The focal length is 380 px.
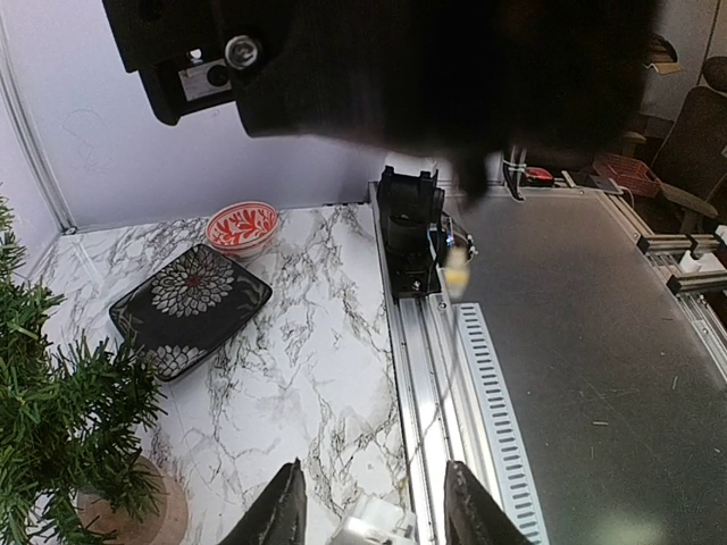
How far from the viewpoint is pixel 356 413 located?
0.398 metres

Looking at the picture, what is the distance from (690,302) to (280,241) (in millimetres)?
717

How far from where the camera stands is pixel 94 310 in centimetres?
50.3

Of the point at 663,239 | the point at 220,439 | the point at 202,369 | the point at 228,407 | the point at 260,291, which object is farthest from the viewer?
the point at 663,239

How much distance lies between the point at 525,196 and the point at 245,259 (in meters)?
0.542

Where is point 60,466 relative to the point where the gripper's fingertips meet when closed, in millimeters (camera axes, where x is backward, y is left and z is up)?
(-84, 208, -71)

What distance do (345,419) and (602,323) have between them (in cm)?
38.3

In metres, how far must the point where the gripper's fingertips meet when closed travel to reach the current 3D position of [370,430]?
0.309

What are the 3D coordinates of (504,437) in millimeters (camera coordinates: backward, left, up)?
(-373, -145, -170)

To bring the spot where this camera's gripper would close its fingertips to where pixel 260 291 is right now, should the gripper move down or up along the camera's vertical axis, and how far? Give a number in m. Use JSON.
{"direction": "up", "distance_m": 0.038}

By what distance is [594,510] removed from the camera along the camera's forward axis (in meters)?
0.302

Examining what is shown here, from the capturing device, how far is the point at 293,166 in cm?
71.2

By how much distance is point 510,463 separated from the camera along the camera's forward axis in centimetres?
35.1

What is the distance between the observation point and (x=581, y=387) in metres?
0.412

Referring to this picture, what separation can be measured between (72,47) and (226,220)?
19.20 inches

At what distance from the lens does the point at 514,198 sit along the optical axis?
715mm

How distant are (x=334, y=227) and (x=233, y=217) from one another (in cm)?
17.0

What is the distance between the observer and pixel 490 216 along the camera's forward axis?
667 millimetres

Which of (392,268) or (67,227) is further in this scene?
(67,227)

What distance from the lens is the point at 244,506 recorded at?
319 millimetres

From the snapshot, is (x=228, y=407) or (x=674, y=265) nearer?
(x=228, y=407)

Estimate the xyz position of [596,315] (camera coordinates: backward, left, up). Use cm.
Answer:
(-49.4, -33.2, -5.1)

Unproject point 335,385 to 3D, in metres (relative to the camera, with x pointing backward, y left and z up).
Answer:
(-0.424, 0.040, -0.120)

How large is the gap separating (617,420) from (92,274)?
83.9cm

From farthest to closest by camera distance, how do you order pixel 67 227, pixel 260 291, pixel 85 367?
pixel 67 227 > pixel 260 291 > pixel 85 367

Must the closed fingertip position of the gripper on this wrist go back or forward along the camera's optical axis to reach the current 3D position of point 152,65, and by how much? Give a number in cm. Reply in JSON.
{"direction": "back", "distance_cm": 2.1}
